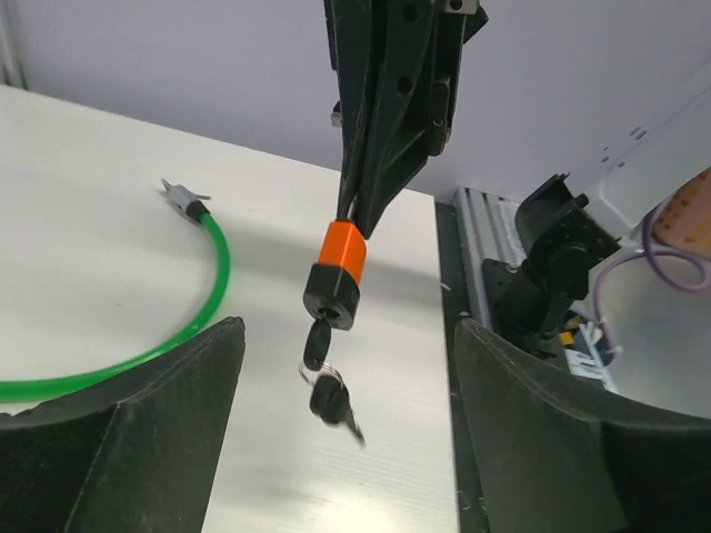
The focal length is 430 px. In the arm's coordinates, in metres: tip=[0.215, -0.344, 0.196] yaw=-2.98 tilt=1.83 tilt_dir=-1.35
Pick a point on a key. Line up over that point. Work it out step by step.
Key: at (329, 404)
Spot straight below the gripper: below the image
Offset right in the image ≈ 0.006 m
Offset up in the image ≈ 0.020 m
Image right, in the arm's axes = (cos(yaw), sin(yaw)) = (cos(-2.98), sin(-2.98)) = (-0.987, -0.161)
Image up, in the arm's axes = (-sin(yaw), cos(yaw)) = (0.161, -0.987)
Move = offset right × image right + offset up × image up = 0.006 × (-0.987, -0.161) + 0.020 × (0.161, -0.987) = (-0.003, -0.021) m
Goal = tip + move = (0.215, -0.344) + (-0.003, -0.021) = (0.212, -0.365) m
Distance to move = √((-0.003)² + (-0.021)²) = 0.021 m
Lined up already (within 0.02 m)? 0.021 ≥ 0.02, so no
